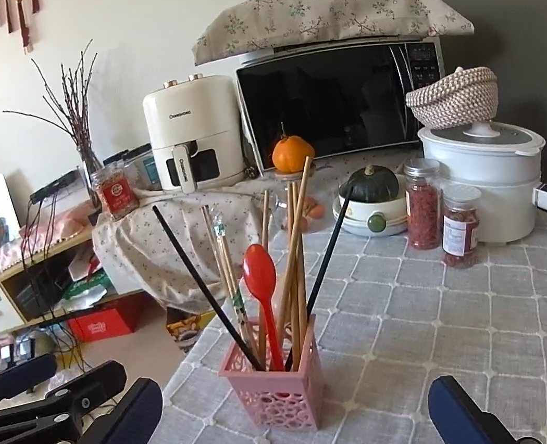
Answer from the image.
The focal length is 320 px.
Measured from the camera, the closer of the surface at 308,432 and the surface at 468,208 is the surface at 308,432.
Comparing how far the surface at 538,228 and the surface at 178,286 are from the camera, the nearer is the surface at 538,228.
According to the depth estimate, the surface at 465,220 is 0.398 m from the camera.
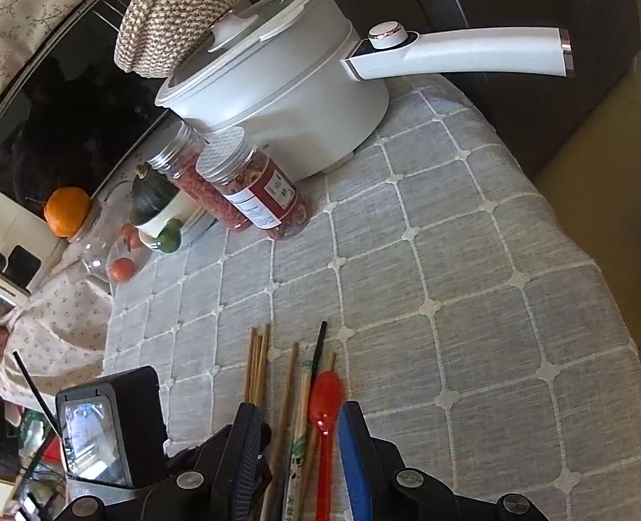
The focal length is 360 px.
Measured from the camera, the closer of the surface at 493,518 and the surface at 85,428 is the surface at 493,518.
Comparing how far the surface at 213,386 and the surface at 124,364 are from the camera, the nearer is the surface at 213,386.
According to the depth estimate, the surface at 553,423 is 0.164 m from the camera.
